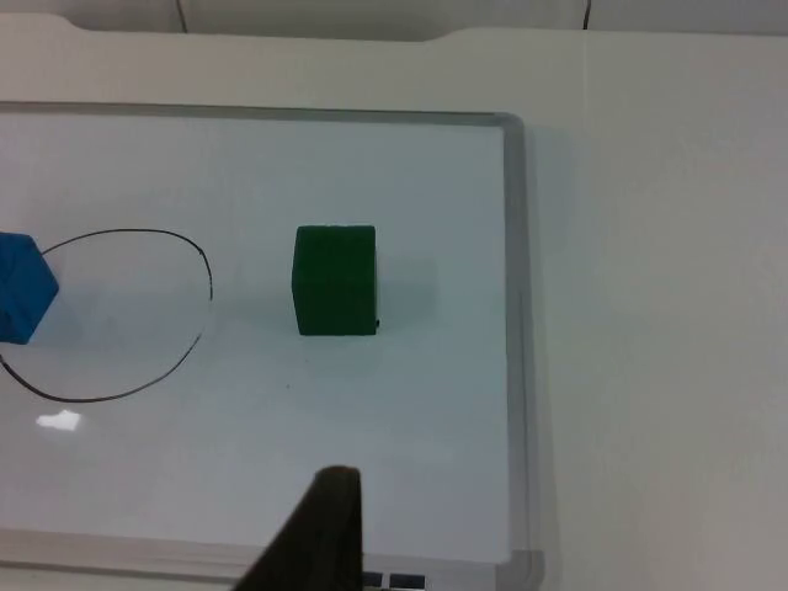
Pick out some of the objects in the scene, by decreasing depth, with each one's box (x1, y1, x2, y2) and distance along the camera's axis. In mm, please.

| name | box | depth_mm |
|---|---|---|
| green cube | [292, 225, 378, 336] | 433 |
| whiteboard | [0, 112, 510, 561] | 421 |

